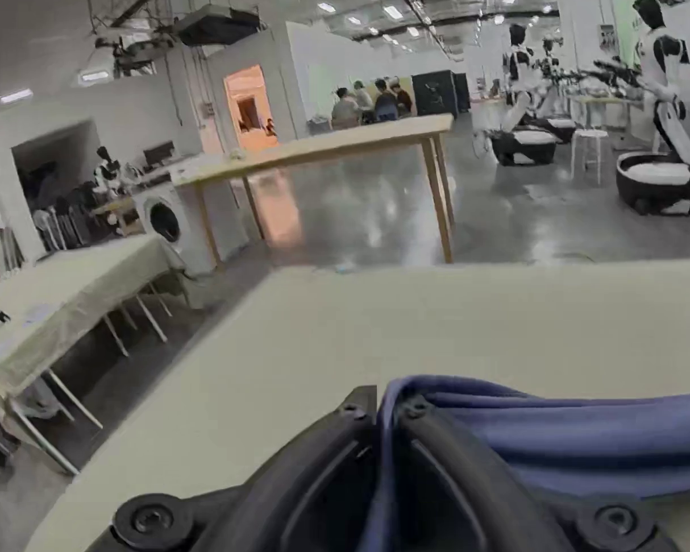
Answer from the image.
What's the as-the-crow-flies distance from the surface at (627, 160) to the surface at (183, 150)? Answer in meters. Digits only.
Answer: 8.026
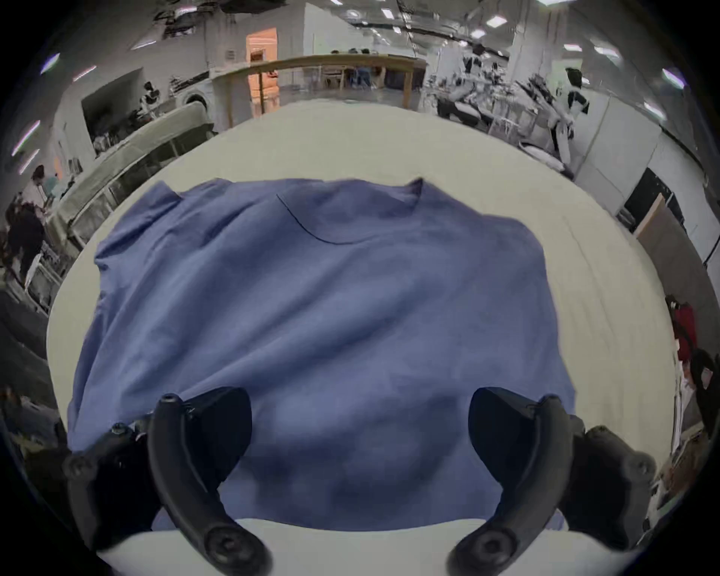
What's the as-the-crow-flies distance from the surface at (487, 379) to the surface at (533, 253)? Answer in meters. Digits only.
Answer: 0.154
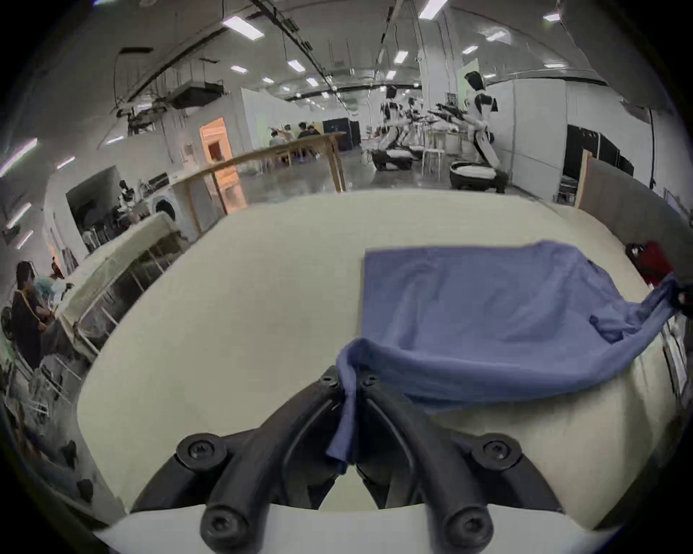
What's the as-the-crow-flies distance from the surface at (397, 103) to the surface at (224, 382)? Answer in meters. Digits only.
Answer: 3.820
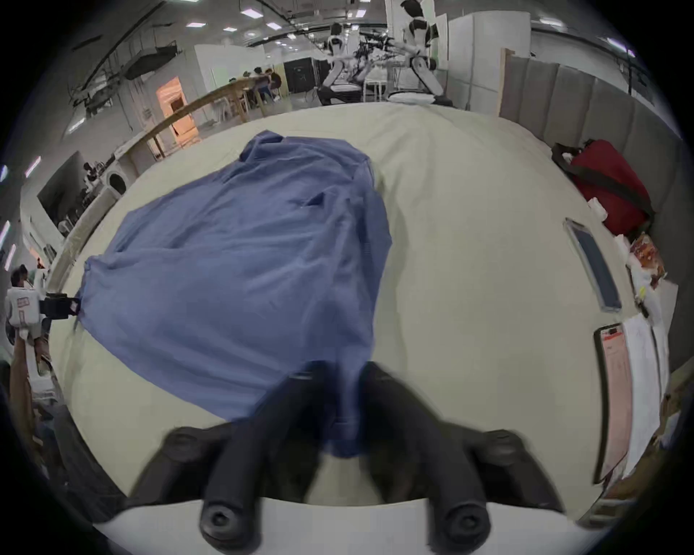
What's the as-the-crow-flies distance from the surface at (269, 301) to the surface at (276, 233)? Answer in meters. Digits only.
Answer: 0.061
